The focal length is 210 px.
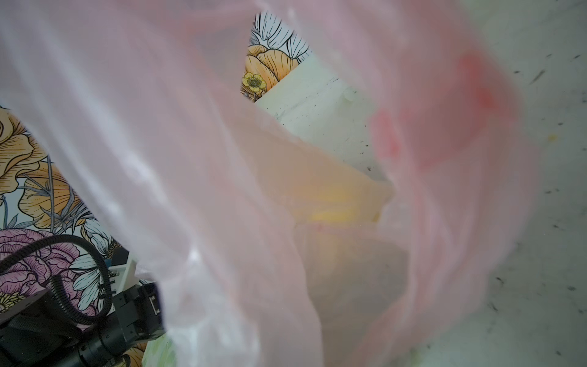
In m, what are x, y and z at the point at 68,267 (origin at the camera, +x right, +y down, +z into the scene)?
(-0.570, 0.175, 0.532)

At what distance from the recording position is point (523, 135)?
0.140 meters

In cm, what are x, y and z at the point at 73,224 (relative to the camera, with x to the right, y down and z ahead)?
(-57.4, 7.4, 55.0)

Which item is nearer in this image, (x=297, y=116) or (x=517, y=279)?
(x=517, y=279)

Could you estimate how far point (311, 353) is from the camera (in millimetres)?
133

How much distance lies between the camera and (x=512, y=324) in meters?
0.120

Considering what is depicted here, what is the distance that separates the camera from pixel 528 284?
121 millimetres

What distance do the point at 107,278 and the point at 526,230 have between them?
48.9 centimetres

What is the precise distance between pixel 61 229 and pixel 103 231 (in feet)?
0.270

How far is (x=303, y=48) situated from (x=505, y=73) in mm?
376

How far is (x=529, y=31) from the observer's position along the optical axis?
16.3 centimetres

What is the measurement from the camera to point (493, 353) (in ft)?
0.399

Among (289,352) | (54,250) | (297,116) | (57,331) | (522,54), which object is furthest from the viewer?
(54,250)

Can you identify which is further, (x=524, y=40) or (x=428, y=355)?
(x=524, y=40)

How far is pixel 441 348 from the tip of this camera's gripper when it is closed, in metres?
0.123

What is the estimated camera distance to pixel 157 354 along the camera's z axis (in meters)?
0.492

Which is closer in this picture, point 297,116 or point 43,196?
point 297,116

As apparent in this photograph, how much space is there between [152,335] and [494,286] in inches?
15.40

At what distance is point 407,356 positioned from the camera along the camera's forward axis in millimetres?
150

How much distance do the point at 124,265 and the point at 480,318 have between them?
438 millimetres

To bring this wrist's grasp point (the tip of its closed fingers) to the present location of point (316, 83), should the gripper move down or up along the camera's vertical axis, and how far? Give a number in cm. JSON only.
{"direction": "up", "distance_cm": 24.2}

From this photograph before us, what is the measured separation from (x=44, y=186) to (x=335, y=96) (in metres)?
0.735

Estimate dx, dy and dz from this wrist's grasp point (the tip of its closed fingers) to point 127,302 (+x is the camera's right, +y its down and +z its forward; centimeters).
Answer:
(-22.5, 9.1, 19.5)

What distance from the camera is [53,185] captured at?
53.5cm

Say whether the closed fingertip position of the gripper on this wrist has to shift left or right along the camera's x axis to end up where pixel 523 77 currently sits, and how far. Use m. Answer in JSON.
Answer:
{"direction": "right", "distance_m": 0.177}

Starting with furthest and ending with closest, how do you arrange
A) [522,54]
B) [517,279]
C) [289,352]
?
[522,54] > [517,279] > [289,352]

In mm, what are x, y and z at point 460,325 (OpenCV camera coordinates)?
(114, 81, 135)
